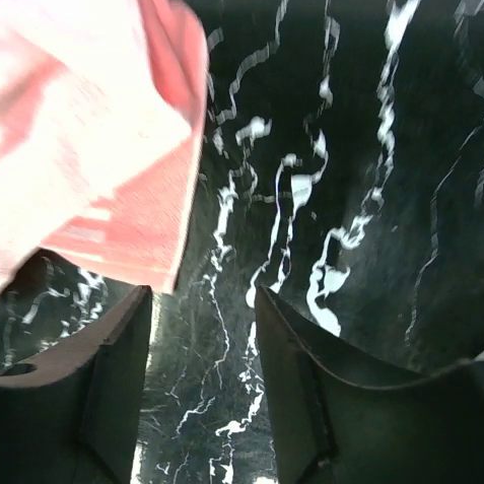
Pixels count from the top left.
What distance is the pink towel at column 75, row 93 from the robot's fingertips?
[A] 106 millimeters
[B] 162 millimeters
B
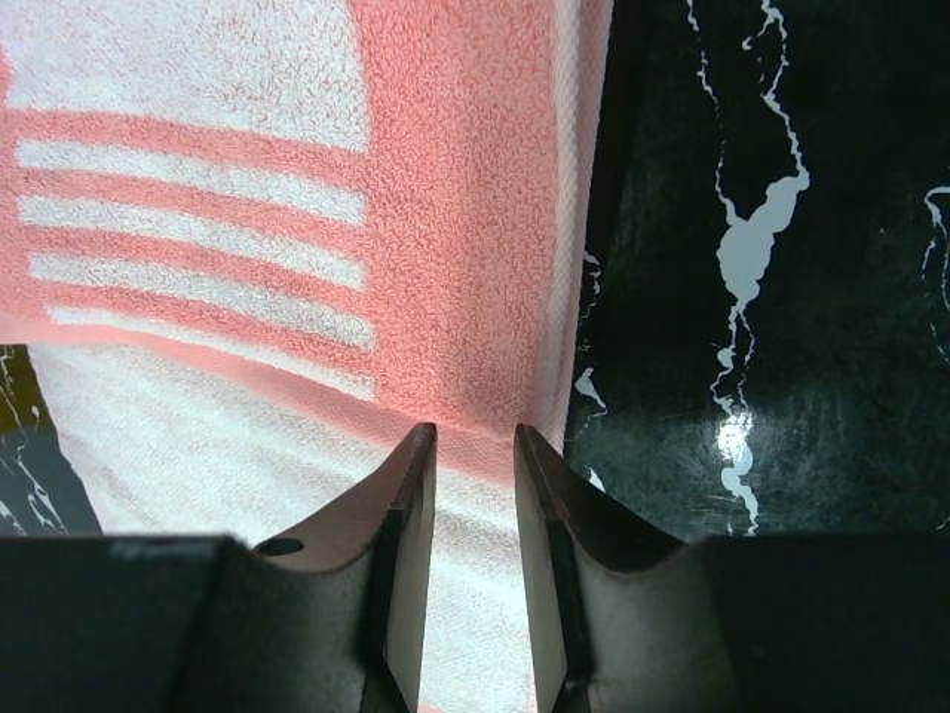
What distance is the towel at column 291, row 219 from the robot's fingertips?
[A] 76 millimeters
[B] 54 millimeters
A
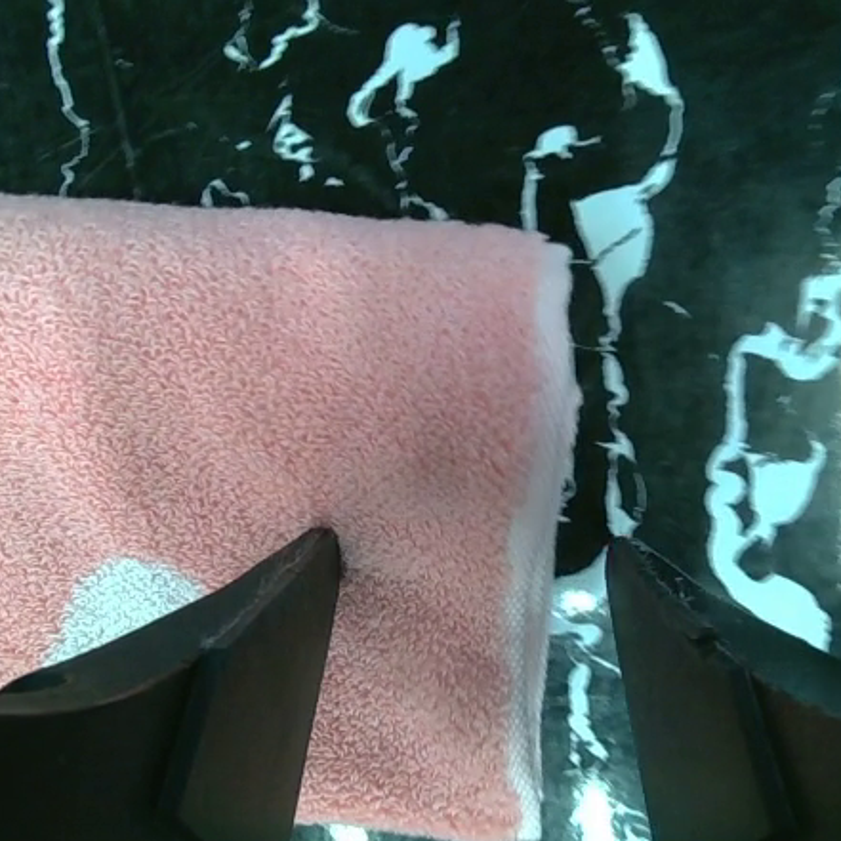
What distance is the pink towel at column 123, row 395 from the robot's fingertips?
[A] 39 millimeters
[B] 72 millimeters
B
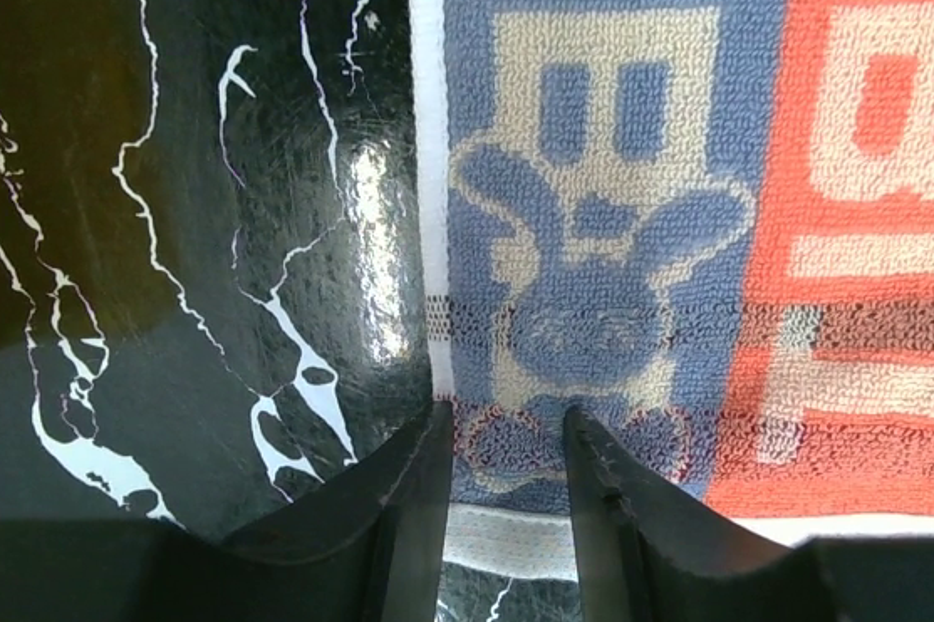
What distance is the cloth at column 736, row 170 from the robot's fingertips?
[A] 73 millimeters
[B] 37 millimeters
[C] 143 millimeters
A
